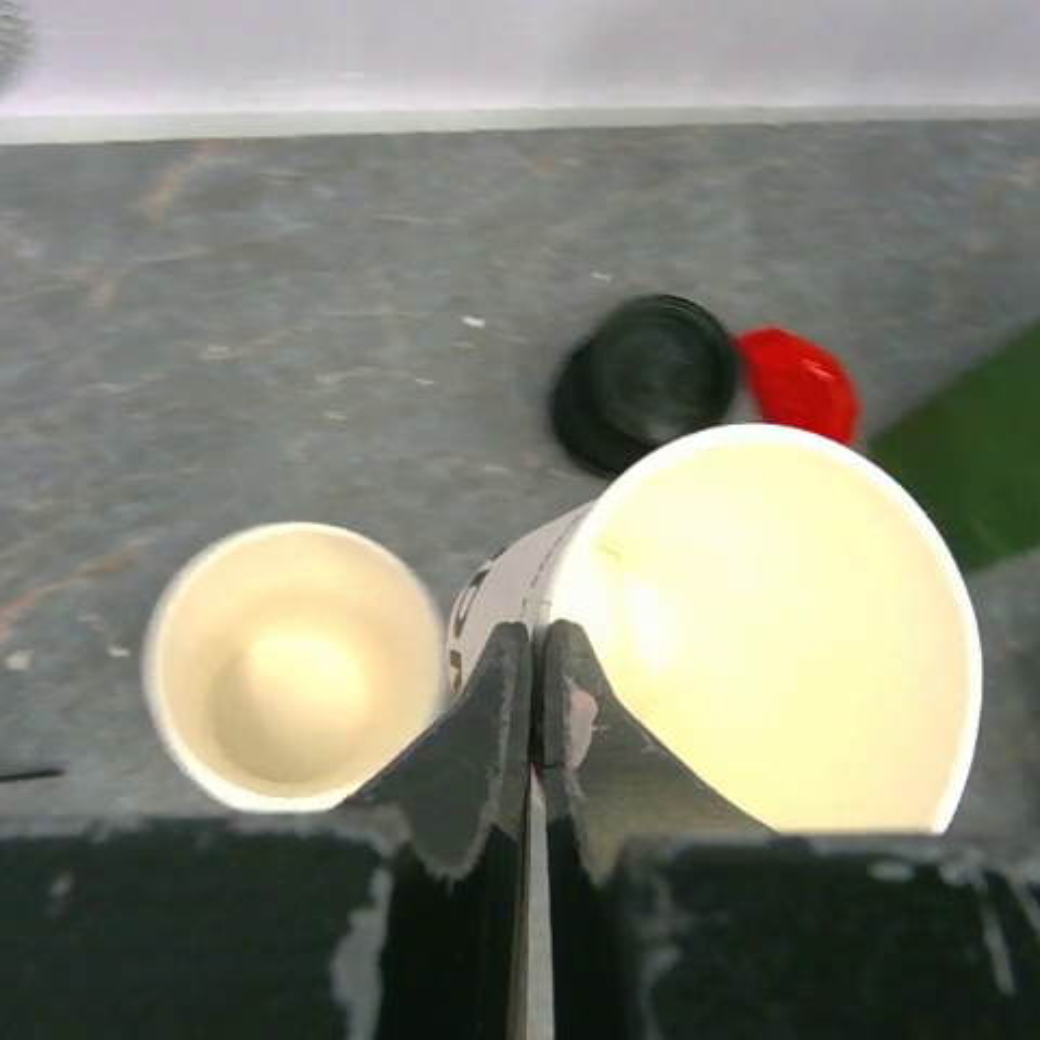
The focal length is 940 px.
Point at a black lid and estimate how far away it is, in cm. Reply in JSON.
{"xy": [648, 380], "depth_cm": 55.1}
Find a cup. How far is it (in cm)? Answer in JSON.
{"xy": [757, 583], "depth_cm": 20.0}
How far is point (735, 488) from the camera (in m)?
0.179
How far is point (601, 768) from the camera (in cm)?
8.8
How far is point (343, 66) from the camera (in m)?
0.606
